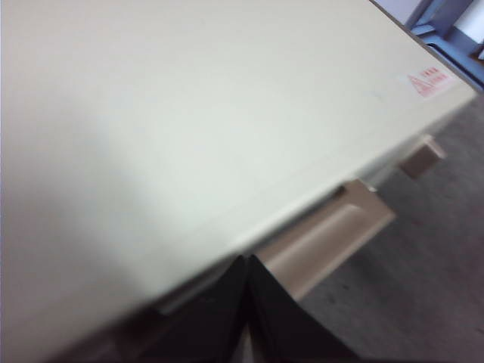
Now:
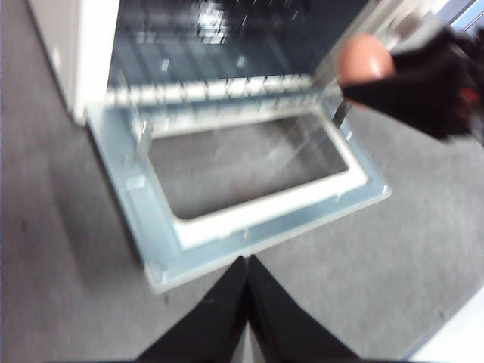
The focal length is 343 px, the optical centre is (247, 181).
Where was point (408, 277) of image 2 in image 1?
out of view
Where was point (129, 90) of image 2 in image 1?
out of view
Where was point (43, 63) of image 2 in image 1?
out of view
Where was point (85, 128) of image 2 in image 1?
out of view
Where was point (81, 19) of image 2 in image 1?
out of view
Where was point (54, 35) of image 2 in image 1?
out of view
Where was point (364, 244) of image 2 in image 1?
out of view
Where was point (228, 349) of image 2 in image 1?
on the gripper
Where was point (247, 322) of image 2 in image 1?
on the gripper
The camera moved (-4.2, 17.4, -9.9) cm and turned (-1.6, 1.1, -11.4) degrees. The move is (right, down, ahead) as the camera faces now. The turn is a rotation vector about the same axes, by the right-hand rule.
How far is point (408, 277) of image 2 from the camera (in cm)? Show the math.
In image 1: out of view, so can't triangulate
Estimated depth ≈ 40.8 cm
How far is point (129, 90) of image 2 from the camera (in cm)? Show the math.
In image 1: out of view, so can't triangulate
Estimated depth ≈ 28.8 cm
